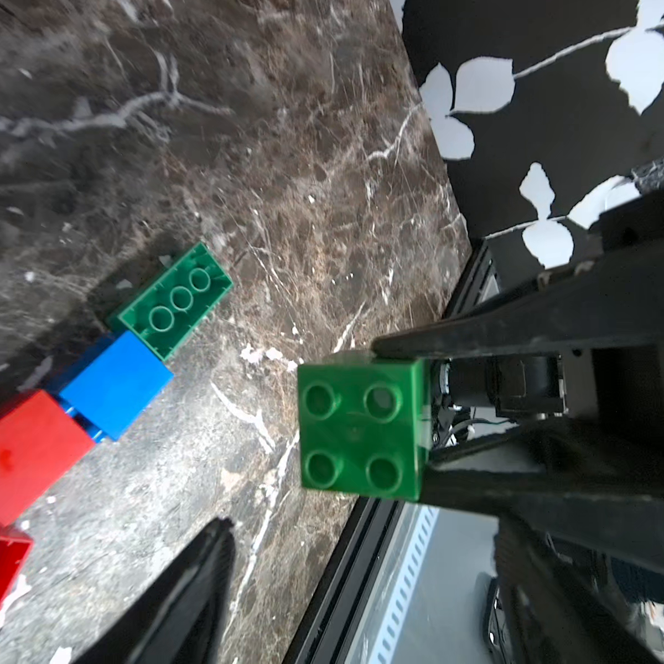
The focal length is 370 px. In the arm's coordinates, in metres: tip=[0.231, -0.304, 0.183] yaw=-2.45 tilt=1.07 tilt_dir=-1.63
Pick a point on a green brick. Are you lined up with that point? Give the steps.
Green brick: at (364, 425)
Spot straight below the gripper: (113, 472)
Gap right in the picture ~ -0.007 m, ignoring height (the point only appears right of the landing spot because of the viewpoint)
Gap up in the picture ~ 0.025 m
Picture right, in the arm's axes = (cos(yaw), sin(yaw)) = (cos(-2.45), sin(-2.45)) = (-0.770, -0.638)
Picture up, in the arm's axes = (-sin(yaw), cos(yaw)) = (0.638, -0.770)
Move = gap right * picture right + gap up * picture up = -0.007 * (-0.770, -0.638) + 0.025 * (0.638, -0.770) = (0.021, -0.015) m
Target = tip + move = (0.231, -0.304) + (0.021, -0.015) = (0.252, -0.319) m
Distance to move = sqrt(0.021**2 + (-0.015)**2) = 0.026 m
Lined up (within 0.02 m)? 0.026 >= 0.02, so no
